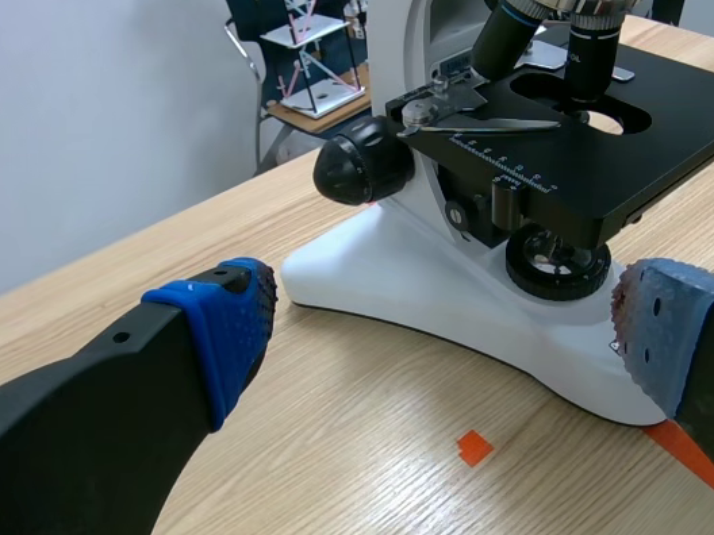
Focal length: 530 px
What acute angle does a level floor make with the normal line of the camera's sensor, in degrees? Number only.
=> 43
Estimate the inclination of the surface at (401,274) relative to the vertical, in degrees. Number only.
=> 63
